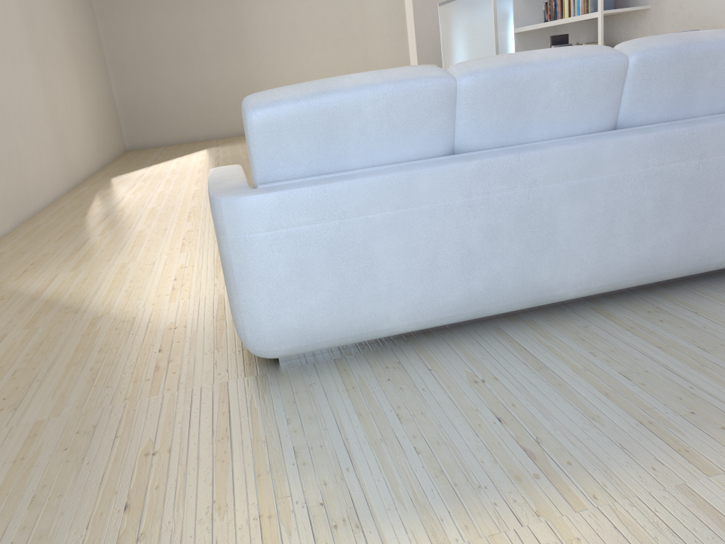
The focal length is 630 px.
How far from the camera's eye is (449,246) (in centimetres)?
193

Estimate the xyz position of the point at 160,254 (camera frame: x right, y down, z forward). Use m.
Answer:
(-1.16, -0.10, 3.62)

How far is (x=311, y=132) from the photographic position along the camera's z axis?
6.01ft

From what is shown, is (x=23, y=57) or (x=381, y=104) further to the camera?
(x=23, y=57)

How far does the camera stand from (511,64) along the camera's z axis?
1.91 meters

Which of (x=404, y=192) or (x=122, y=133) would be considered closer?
(x=404, y=192)

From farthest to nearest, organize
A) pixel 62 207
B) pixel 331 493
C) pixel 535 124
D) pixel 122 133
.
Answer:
1. pixel 122 133
2. pixel 62 207
3. pixel 535 124
4. pixel 331 493

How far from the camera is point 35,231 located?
481cm

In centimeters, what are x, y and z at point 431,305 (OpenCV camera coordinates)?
(22, 11, 197)

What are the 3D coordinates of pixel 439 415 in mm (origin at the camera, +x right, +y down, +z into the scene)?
(198, 369, 1615)

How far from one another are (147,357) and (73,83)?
708cm

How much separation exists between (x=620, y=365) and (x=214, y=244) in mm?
2563

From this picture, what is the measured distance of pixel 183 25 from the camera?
11018mm

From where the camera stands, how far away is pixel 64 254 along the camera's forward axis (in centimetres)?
392

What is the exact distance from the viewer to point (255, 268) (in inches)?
71.7

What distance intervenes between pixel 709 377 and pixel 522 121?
36.2 inches

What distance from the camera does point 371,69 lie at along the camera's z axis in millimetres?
11919

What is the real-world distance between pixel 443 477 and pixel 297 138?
1024 mm

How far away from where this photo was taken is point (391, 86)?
1.83m

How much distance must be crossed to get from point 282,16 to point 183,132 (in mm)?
2761

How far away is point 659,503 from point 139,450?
48.1 inches

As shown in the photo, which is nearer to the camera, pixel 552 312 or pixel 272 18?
pixel 552 312

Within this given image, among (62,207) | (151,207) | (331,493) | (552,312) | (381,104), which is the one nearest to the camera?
(331,493)
